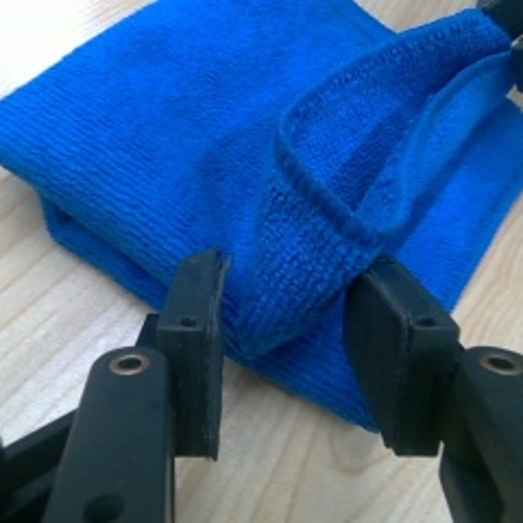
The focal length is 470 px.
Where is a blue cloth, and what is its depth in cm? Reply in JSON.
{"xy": [356, 125], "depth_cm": 11.9}
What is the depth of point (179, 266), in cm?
9.3
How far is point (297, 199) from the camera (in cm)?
9.1
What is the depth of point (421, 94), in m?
0.14
